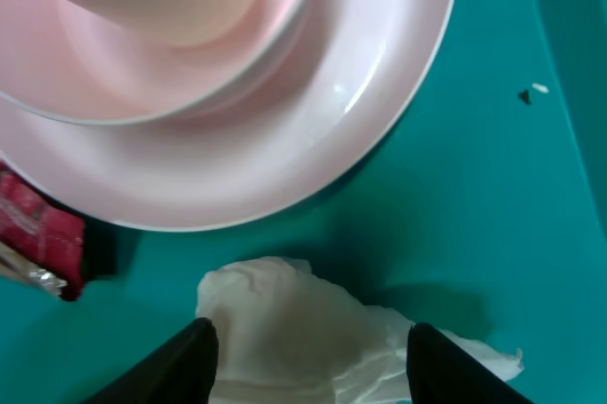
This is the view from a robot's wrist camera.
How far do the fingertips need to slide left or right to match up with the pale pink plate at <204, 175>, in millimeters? Estimate: 40 mm to the left.
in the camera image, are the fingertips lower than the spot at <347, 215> Yes.
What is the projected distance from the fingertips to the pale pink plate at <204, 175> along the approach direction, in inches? About 2.2 in, forward only.
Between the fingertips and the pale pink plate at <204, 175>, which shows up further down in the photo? The fingertips are further down in the photo.
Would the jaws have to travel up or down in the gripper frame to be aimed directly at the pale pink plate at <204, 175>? Move the gripper up.
